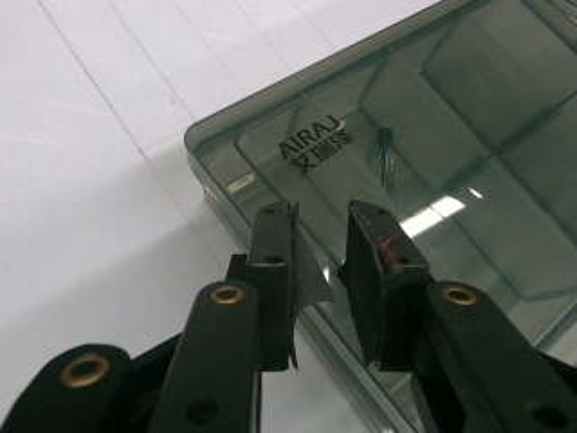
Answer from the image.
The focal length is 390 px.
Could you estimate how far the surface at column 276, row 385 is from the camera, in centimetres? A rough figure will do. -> 16 centimetres
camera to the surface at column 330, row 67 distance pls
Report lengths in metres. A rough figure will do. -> 0.16 metres
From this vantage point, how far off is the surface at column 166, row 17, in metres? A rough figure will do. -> 0.21 metres
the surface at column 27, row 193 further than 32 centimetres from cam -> no
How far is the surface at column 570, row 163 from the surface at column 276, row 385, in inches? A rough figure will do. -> 7 inches
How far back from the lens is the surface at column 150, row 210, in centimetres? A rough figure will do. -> 17 centimetres
